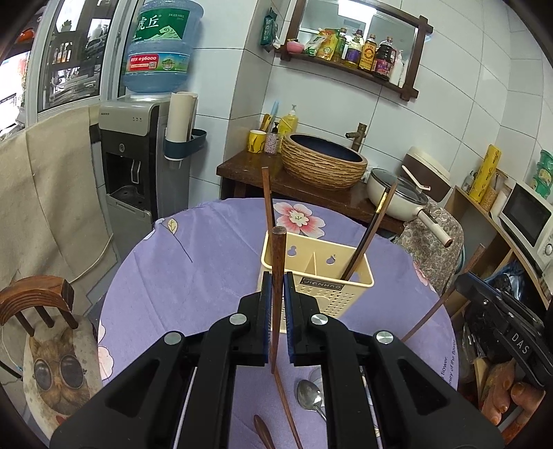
how far between the spot at (109, 136) and the round table at pixel (194, 276)
(in inches)
26.7

Of the woven basin at pixel (323, 162) and the cream utensil basket at pixel (332, 287), which lies nearer to the camera?
cream utensil basket

Give me the range from the camera to the spot at (407, 94). (in inches)
31.1

What depth does the camera see the round table at pixel (194, 276) at (inches)?
14.3

Report the depth value at the spot at (403, 288). (in inches)
17.4

depth of the brown chopstick at pixel (277, 263)
(in inches)
4.5

ok so the metal spoon at pixel (309, 395) and the pot at pixel (397, 200), which one is further away from the camera in this shot
pot

Estimate the distance between the camera and the spot at (294, 85). (in inches)
38.0

